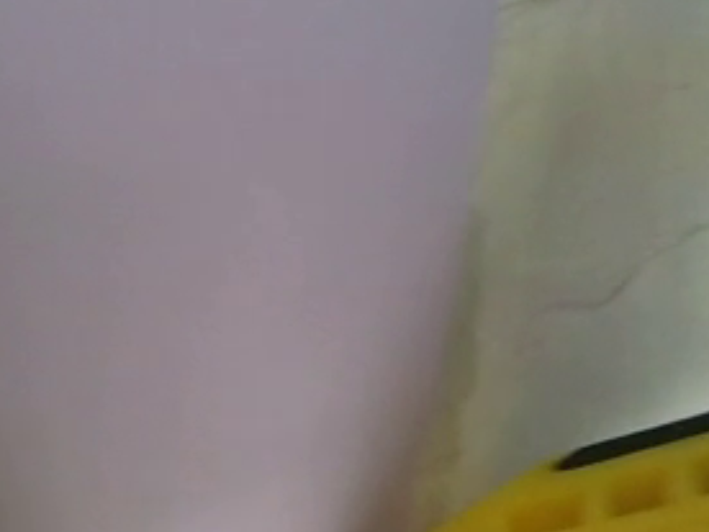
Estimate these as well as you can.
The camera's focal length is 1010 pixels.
How far is the surface at (437, 319) from where the picture was taken (centimeters)?
Answer:
Estimated at 13.7 centimeters.
How far away does the surface at (250, 343) sit from the point where this was shot (centimeters)?
Answer:
Its depth is about 11.1 centimeters.
what is distance between the surface at (491, 111) and the surface at (250, 343)
In centimeters, please.
Answer:
approx 4.7 centimeters
